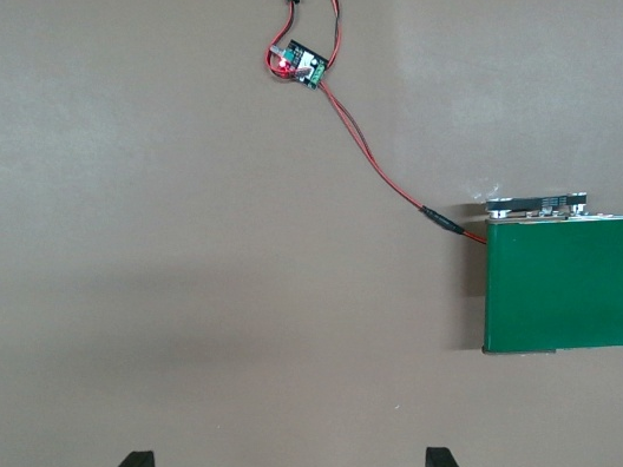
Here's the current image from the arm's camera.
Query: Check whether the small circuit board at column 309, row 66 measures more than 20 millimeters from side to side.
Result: yes
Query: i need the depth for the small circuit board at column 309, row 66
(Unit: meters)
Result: 0.515 meters
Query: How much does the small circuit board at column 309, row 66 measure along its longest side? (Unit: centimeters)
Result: 5.1 centimeters
